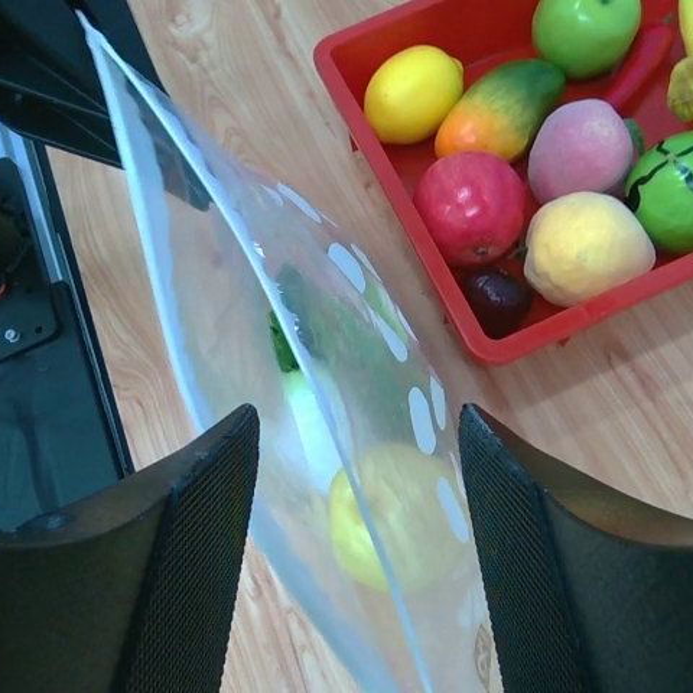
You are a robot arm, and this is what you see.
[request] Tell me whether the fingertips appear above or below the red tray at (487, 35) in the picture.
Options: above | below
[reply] below
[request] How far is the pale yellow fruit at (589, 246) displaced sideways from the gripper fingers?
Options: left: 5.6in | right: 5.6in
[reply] right: 5.6in
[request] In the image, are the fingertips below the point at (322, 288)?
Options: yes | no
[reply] yes
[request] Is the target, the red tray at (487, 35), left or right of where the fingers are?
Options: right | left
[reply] right
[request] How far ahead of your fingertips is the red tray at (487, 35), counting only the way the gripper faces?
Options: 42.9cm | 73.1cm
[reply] 42.9cm
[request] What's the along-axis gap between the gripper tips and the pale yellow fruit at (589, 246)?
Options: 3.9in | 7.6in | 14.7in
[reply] 7.6in
